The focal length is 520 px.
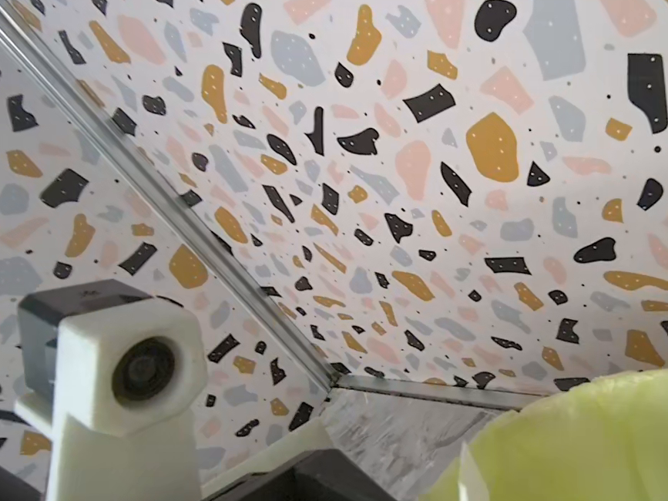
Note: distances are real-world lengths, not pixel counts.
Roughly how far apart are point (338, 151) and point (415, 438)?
0.39 meters

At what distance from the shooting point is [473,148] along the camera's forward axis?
18.73 inches

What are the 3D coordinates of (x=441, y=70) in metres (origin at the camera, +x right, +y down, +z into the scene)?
(0.095, -0.144, 0.447)

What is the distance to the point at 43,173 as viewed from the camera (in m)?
0.83

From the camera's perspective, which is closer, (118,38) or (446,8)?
(446,8)

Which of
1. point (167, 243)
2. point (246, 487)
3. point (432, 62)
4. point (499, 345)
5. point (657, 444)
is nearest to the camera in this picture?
point (246, 487)

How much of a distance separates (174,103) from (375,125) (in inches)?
12.12

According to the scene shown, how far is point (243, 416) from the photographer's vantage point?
3.128 ft

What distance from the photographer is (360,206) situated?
64.0 centimetres

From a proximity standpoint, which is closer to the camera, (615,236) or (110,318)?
(110,318)

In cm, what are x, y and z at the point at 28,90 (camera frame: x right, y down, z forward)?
(-38.4, -19.3, 83.2)

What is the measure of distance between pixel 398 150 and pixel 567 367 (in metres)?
0.32

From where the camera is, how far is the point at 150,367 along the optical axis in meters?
0.16

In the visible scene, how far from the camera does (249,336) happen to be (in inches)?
38.17

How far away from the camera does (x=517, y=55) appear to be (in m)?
0.39

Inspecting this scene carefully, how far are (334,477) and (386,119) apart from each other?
393 millimetres

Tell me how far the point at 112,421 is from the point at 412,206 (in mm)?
460

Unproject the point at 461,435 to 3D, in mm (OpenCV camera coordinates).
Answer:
(175, 235, 675)

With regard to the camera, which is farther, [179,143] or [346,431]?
[346,431]

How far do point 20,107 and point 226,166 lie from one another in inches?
10.84

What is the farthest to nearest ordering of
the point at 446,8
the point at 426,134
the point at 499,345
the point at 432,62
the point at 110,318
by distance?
the point at 499,345 → the point at 426,134 → the point at 432,62 → the point at 446,8 → the point at 110,318

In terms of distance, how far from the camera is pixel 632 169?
0.38 m

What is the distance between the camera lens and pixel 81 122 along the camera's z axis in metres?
0.85
